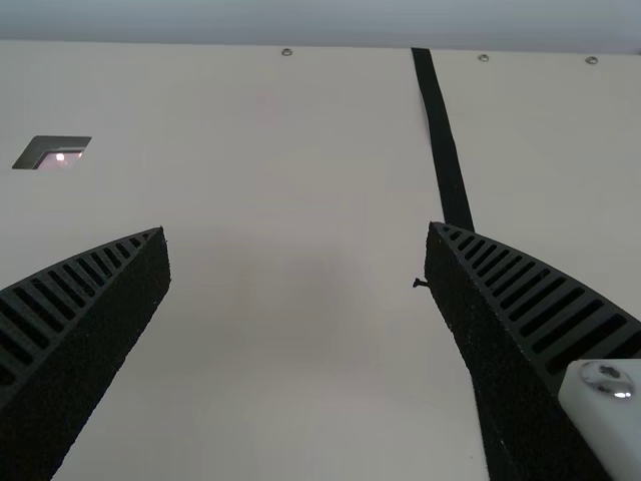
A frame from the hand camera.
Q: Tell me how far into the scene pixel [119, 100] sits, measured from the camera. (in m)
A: 0.447 m
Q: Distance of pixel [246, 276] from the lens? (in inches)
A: 12.2 in
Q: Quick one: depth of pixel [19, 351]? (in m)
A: 0.071 m
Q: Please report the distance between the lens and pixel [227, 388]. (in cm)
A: 25.9 cm
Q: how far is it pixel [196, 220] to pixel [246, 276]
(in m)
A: 0.074 m
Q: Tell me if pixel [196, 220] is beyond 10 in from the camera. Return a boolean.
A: true
